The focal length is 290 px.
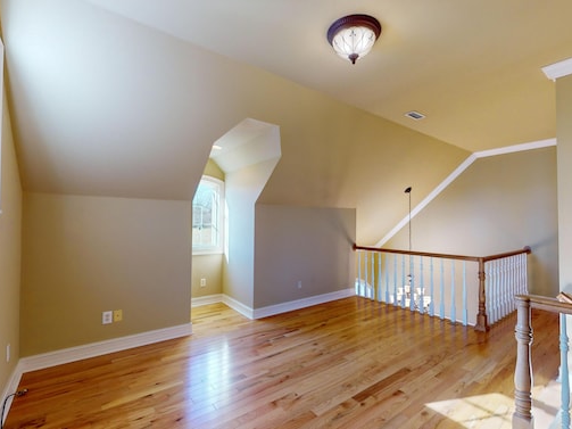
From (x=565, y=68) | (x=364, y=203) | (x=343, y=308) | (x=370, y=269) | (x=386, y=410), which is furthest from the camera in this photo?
(x=370, y=269)

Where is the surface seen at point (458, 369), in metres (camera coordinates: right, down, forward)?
(1.53, 1.37, 2.55)

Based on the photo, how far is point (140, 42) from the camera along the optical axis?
77.9 inches

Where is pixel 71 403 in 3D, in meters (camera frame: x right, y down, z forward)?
(-1.57, 1.38, 2.08)

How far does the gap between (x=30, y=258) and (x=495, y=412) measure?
12.8 feet

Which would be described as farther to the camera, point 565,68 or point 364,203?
point 364,203

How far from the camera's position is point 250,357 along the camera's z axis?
2764 millimetres

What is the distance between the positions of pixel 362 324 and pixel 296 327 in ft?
2.73

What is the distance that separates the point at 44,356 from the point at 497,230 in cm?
655

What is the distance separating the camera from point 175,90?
2.34m

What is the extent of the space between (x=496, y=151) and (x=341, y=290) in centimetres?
366

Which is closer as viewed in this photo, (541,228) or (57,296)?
(57,296)

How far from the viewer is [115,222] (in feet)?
9.64

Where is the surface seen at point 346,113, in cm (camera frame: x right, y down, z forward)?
(69, -117, 331)

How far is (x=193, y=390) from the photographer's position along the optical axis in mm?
2239

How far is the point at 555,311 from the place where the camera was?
59.1 inches

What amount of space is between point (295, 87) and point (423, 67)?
3.68ft

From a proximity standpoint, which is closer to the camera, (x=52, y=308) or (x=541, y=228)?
(x=52, y=308)

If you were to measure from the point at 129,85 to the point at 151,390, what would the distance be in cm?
237

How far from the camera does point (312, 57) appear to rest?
228cm

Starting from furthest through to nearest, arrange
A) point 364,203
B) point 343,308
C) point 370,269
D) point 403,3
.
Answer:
point 370,269
point 364,203
point 343,308
point 403,3

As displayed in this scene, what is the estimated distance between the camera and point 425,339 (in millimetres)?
3142

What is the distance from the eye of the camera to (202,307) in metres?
4.25
